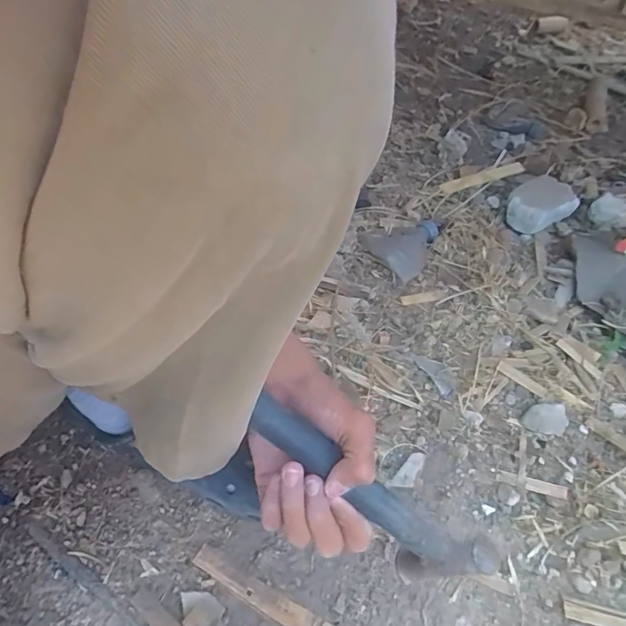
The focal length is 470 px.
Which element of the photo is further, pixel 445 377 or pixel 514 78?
pixel 514 78

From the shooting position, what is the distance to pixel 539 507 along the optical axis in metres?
0.487

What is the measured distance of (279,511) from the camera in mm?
326

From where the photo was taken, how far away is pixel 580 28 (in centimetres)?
124.7

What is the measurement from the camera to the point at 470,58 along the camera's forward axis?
1.158 metres

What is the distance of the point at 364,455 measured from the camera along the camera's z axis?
31.0 centimetres

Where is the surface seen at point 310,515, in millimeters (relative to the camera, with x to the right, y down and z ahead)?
(-1, 139, 318)

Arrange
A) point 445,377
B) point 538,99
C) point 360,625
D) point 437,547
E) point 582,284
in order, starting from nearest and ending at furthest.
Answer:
point 437,547
point 360,625
point 445,377
point 582,284
point 538,99

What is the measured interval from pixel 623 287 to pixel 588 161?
1.060 ft

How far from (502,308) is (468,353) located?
97 mm

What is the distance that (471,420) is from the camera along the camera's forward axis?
0.540 m

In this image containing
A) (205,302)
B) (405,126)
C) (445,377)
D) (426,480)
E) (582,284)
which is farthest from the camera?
(405,126)

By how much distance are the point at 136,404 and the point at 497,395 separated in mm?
403

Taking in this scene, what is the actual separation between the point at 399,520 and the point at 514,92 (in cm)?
103.4

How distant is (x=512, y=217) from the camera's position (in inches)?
30.27

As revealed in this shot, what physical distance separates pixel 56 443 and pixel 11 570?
12.5 centimetres

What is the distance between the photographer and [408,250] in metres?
0.683

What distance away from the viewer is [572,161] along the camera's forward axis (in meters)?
0.888

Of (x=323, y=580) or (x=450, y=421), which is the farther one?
(x=450, y=421)

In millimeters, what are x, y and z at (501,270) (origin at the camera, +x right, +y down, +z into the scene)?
(274, -61, 677)

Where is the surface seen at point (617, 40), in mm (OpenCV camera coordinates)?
(810, -722, 1248)

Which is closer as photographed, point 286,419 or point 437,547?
point 286,419

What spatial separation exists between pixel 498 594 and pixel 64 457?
457mm
